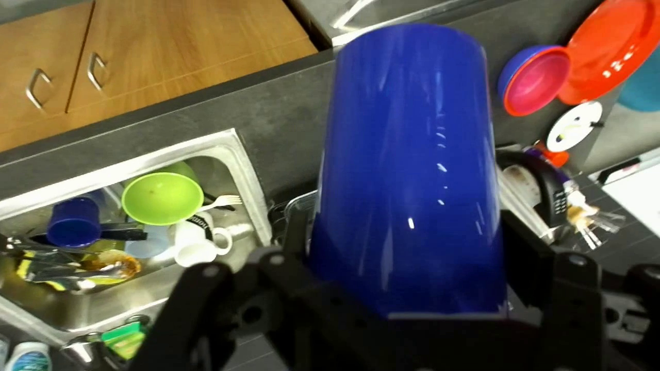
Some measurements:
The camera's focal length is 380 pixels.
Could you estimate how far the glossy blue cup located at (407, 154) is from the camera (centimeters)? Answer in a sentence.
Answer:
The camera sees the glossy blue cup located at (407, 154) at a depth of 12.8 cm.
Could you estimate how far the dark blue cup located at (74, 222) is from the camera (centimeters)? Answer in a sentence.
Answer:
The camera sees the dark blue cup located at (74, 222) at a depth of 66.2 cm.
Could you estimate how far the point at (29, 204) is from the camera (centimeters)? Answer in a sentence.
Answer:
The camera sees the point at (29, 204) at a depth of 56.8 cm.
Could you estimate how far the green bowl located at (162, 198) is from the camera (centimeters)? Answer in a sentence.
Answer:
The camera sees the green bowl located at (162, 198) at a depth of 74.7 cm.
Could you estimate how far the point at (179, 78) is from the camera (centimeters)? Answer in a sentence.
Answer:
The camera sees the point at (179, 78) at a depth of 66.2 cm.
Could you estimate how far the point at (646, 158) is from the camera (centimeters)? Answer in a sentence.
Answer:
The camera sees the point at (646, 158) at a depth of 116.5 cm.
